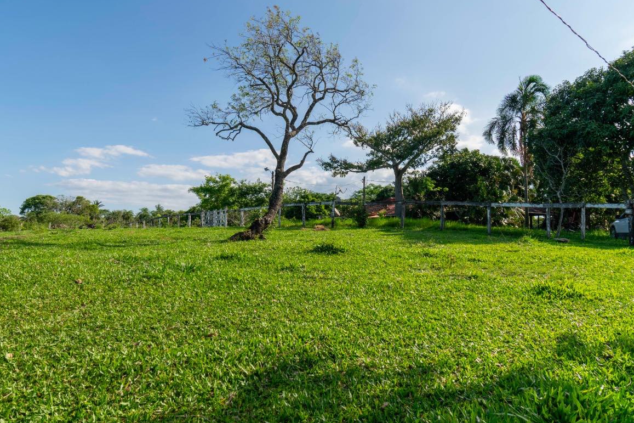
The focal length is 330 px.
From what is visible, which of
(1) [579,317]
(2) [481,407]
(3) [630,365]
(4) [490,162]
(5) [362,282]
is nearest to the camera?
(2) [481,407]

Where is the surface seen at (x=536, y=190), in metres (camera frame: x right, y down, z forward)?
(15.27, -1.46, 23.84)

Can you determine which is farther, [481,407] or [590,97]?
[590,97]

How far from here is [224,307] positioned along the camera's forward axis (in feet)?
14.5

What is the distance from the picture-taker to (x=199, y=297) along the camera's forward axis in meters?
4.77

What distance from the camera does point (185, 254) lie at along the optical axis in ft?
25.3

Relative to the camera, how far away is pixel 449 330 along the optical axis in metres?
3.63

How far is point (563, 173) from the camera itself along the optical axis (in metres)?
17.8

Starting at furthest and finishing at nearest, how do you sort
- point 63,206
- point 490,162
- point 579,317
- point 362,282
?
point 63,206 > point 490,162 > point 362,282 > point 579,317

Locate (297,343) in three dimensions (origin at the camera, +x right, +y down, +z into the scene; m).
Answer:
(-0.20, 1.34, 3.37)

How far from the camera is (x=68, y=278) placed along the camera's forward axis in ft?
17.6

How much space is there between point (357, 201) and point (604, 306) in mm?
17809

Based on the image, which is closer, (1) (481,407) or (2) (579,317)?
(1) (481,407)

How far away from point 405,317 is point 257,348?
6.03ft

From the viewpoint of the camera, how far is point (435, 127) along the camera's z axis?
27563mm

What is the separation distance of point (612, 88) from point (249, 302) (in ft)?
65.3

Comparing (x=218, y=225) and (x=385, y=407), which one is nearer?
(x=385, y=407)

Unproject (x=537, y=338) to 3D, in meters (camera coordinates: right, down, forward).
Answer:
(2.18, 1.27, 3.37)

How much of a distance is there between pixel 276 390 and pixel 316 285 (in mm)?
2969

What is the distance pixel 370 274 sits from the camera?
627cm

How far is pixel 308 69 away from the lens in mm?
15140

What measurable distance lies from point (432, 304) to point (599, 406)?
2.41m

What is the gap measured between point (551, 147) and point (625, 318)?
1702cm
